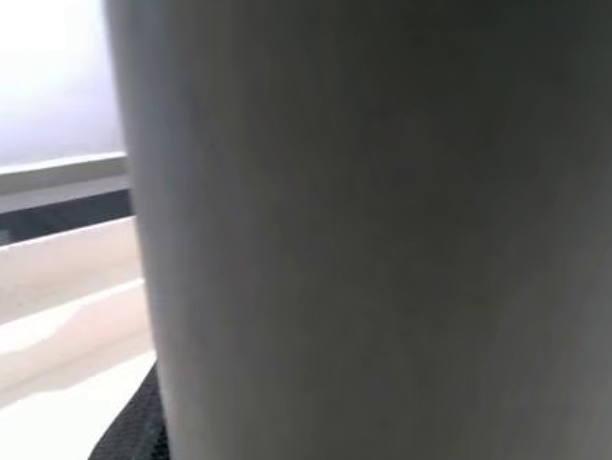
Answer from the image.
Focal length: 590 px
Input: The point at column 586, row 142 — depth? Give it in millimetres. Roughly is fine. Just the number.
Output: 43
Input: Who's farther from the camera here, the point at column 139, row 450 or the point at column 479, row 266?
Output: point at column 139, row 450
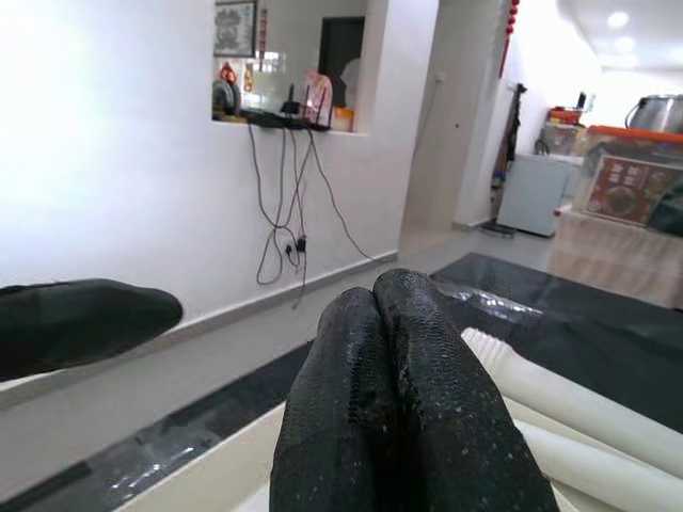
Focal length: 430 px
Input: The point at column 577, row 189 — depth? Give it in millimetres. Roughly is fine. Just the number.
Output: 1361
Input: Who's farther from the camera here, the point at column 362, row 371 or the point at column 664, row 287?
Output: point at column 664, row 287
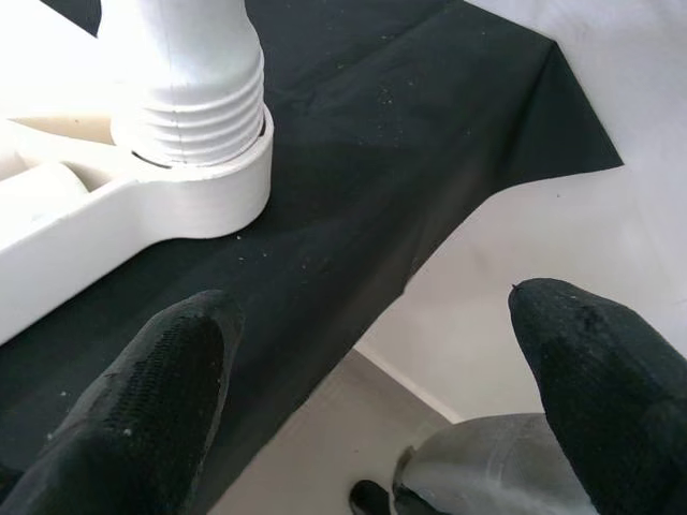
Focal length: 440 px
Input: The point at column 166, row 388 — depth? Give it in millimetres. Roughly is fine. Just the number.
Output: 68
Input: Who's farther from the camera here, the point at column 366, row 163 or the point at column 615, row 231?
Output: point at column 615, row 231
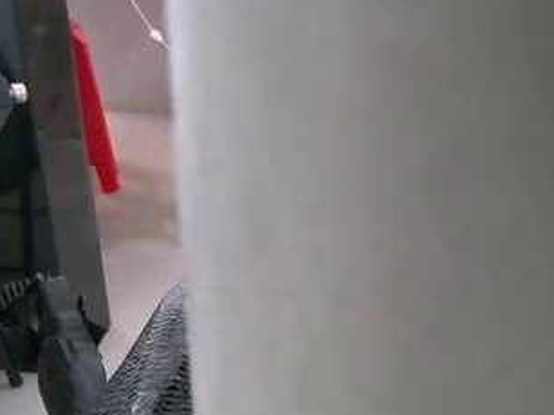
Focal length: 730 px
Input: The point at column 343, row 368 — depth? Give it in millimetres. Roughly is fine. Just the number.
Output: 50
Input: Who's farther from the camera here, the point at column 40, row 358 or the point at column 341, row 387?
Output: point at column 40, row 358
